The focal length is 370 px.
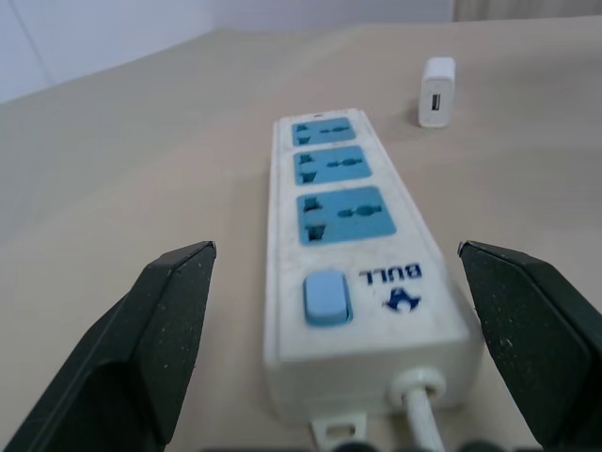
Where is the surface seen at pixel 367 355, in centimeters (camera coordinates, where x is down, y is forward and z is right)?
(3.1, 8.8, 1.6)

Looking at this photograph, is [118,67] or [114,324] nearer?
[114,324]

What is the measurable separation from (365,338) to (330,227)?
4.8 centimetres

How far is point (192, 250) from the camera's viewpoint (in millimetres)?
95

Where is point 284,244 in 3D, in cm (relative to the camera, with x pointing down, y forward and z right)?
(0.6, 12.4, -0.5)

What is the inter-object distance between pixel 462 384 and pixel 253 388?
2.50 inches

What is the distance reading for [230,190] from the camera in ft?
0.737

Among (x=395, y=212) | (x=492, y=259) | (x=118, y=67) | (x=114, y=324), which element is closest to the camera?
(x=114, y=324)

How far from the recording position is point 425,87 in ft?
0.802

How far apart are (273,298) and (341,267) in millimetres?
22

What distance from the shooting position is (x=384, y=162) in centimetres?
16.4

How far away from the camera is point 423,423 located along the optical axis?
0.289 ft

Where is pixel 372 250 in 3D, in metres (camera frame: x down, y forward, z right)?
(0.007, 0.116, 0.022)

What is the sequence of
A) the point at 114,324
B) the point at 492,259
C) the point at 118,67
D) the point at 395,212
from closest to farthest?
1. the point at 114,324
2. the point at 492,259
3. the point at 395,212
4. the point at 118,67

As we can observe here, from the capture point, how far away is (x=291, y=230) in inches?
5.13

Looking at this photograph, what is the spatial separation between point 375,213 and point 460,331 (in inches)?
2.17

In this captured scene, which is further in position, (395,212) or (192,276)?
(395,212)

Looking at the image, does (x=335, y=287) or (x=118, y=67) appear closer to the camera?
(x=335, y=287)

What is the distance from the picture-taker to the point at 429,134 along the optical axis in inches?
9.90

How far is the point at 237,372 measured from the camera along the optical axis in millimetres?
125

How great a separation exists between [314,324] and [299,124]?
0.468 ft

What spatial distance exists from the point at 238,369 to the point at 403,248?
0.225ft

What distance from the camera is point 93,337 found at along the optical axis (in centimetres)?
6.2
